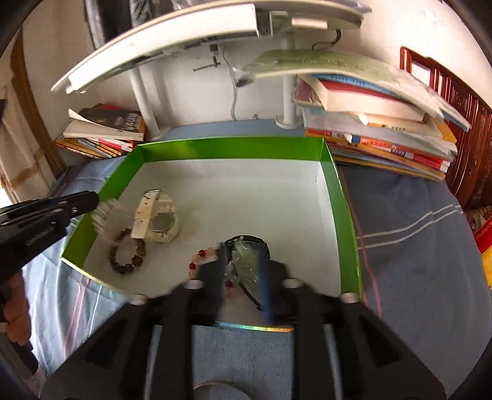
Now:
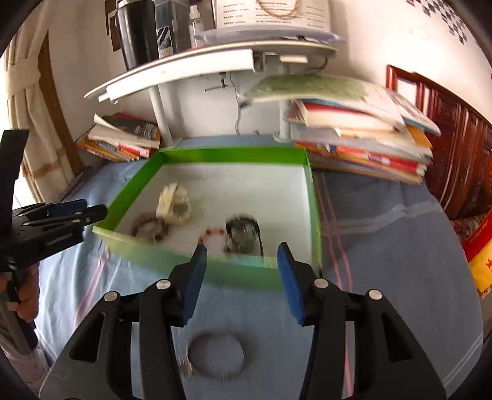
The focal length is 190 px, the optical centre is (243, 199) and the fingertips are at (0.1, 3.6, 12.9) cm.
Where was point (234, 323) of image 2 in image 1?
[241, 371]
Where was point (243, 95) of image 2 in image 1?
[242, 70]
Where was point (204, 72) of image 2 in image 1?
[191, 37]
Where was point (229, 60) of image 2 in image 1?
[225, 19]
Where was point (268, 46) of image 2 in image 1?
[276, 3]
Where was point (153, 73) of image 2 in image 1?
[123, 47]
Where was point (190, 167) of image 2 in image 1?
[179, 164]
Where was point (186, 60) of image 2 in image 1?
[166, 24]
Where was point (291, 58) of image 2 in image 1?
[306, 22]
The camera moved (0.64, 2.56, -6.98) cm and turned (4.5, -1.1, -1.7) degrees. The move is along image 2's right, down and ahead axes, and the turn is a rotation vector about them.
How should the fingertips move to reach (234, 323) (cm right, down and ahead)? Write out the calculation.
In image 1: (241, 371)
Lens distortion: too large to triangulate
Depth ≈ 17.3 cm
Right of the camera ≈ -0.9 cm
Down from the camera ≈ 13.4 cm
From the fingertips = (right, down, depth) − fingertips = (-0.9, 13.4, 17.3) − (0.1, 3.6, 12.9) = (-1.0, 9.8, 4.4) cm
Is that point where the fingertips would close? no
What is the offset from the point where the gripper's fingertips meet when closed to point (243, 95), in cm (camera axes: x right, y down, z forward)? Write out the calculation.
In image 1: (242, 70)
Lens distortion: too large to triangulate
Depth ≈ 27.2 cm
Right of the camera ≈ 0.1 cm
Down from the camera ≈ -16.8 cm
From the fingertips = (right, down, depth) − fingertips = (0.1, -16.8, 27.2) − (0.1, 3.6, 12.9) = (0.0, -20.4, 14.3) cm
Is that point where the fingertips would close? no
